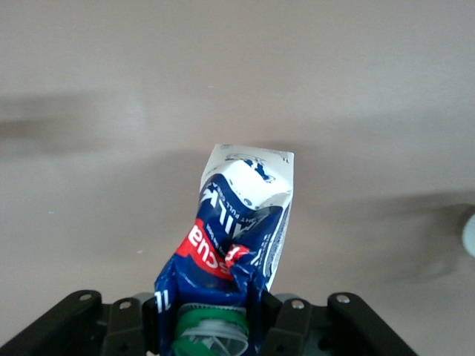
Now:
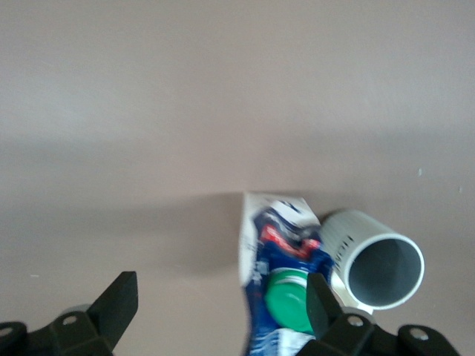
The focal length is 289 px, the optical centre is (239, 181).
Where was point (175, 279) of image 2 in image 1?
[317, 273]
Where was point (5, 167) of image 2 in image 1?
[169, 181]
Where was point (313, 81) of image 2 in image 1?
[448, 86]
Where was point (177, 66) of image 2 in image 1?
[325, 80]
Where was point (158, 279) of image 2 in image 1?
[301, 275]
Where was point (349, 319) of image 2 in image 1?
on the gripper
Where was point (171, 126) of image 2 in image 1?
[318, 135]
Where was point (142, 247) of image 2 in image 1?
[289, 246]
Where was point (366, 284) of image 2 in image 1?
out of view
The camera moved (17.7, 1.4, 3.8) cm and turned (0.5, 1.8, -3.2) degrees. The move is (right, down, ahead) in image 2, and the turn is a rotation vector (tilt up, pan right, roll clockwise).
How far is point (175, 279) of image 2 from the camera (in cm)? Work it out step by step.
Match in image 1: (317, 273)
Lens distortion: small
With the camera's turn undone = (317, 273) rotated by (-0.5, -1.8, 3.2) degrees = (302, 279)
Disparity in x = 302 - 175 = 127 px
Pixels from centre = 302 - 239 = 63 px
Depth = (focal length * move right - pixels from centre * move ahead) / disparity = (289 * 17.7 - 63 * 3.8) / 127 = (5115.3 - 239.4) / 127 = 4875.9 / 127 = 38.4 cm
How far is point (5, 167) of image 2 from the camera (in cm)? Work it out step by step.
Match in image 1: (169, 181)
Lens distortion: small
With the camera's turn undone = (169, 181) rotated by (-0.5, -1.8, 3.2) degrees = (159, 179)
Disparity in x = 159 - 5 = 154 px
Pixels from centre = 159 - 239 = -80 px
Depth = (focal length * move right - pixels from centre * move ahead) / disparity = (289 * 17.7 - (-80) * 3.8) / 154 = (5115.3 - (-304)) / 154 = 5419.3 / 154 = 35.2 cm
